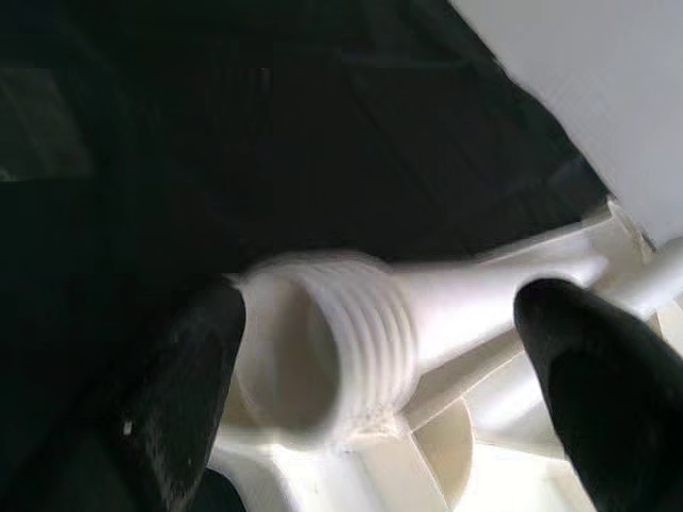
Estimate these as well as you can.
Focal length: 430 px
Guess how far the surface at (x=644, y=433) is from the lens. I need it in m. Approximately 0.062 m.
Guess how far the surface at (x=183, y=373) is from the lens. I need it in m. Approximately 0.069 m.
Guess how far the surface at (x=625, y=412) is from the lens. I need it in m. Approximately 0.065 m.
